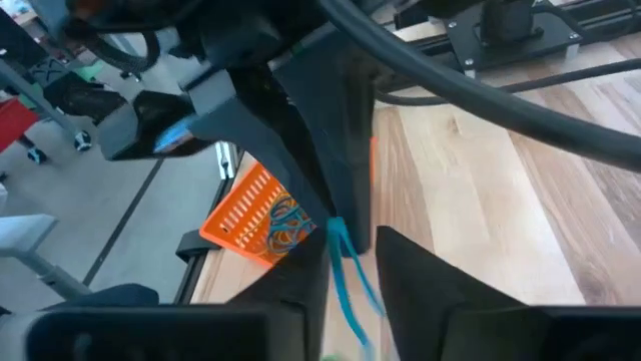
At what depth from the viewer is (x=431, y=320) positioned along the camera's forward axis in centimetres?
6.5

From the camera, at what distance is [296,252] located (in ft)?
0.275

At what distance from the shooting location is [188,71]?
123 mm

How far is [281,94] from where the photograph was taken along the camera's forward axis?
0.138 m

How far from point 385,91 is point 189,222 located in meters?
1.564

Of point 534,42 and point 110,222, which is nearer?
point 534,42

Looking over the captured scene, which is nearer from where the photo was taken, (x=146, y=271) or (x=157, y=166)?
(x=146, y=271)

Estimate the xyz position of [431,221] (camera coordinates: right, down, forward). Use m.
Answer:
(0.097, 0.033, 0.286)

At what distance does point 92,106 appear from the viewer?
506 mm

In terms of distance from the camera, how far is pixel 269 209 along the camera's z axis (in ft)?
1.137

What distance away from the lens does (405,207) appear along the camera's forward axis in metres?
0.305

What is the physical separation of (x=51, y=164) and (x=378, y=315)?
3.696 m

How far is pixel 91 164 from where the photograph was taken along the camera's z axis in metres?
2.675

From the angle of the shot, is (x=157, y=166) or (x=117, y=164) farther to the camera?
(x=117, y=164)

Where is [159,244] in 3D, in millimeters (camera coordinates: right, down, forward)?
(-852, 320, 1704)

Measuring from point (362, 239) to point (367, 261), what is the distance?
0.165m

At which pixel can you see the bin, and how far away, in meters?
[262, 212], 0.342 meters

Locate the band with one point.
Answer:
[339,269]

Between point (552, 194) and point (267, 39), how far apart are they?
0.265 metres
